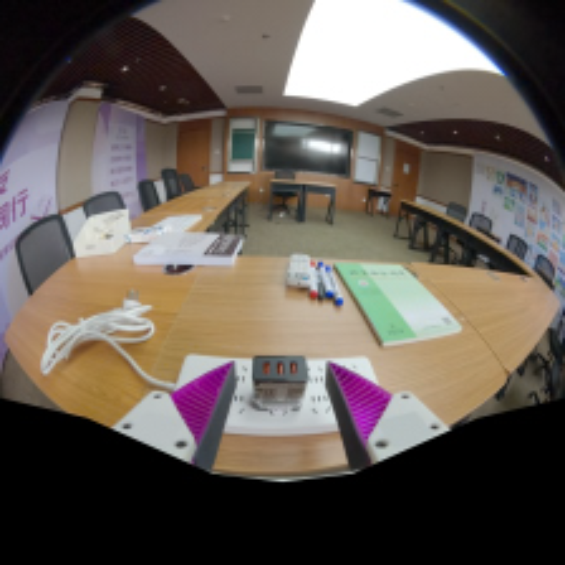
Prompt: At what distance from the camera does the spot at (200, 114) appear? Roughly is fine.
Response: 4.0 meters

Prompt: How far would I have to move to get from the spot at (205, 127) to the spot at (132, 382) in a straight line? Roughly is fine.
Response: 6.0 meters

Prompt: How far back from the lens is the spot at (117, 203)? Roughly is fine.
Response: 1.3 meters

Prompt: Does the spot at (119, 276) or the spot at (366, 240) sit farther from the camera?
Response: The spot at (366, 240)

